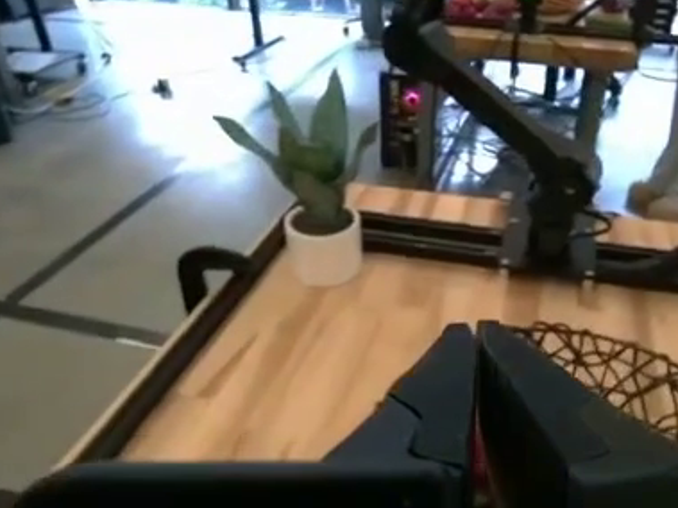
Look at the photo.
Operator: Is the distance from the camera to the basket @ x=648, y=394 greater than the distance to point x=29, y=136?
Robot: no
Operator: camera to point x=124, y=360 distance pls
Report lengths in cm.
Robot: Roughly 192.6 centimetres.
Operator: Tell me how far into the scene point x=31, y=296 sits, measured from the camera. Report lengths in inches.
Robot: Somewhere near 89.0 inches.
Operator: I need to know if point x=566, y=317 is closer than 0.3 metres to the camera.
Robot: no
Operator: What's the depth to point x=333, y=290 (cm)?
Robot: Point x=333, y=290 sits about 74.6 centimetres away.
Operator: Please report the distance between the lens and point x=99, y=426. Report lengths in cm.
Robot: I'd estimate 57.1 centimetres.
